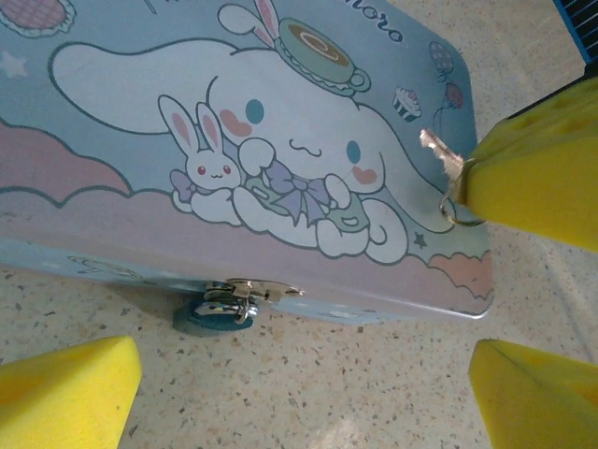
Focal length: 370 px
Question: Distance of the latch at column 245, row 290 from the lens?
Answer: 10.3 cm.

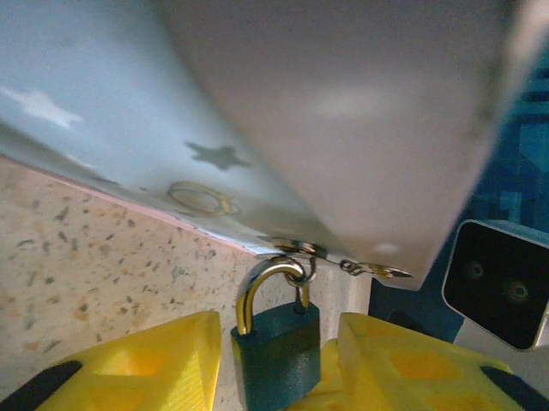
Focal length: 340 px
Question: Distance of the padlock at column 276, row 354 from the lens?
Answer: 8.7 cm.

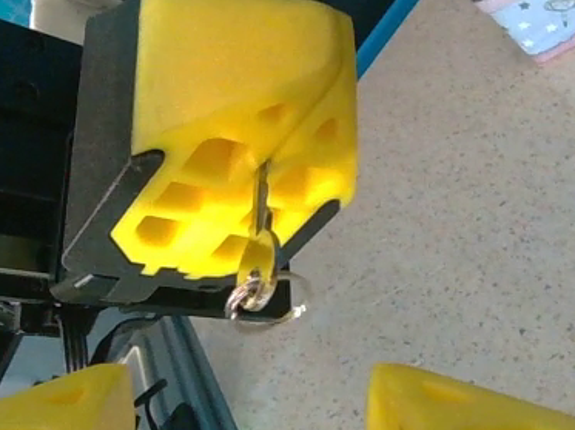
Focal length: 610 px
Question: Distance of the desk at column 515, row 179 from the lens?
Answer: 41.7 cm.

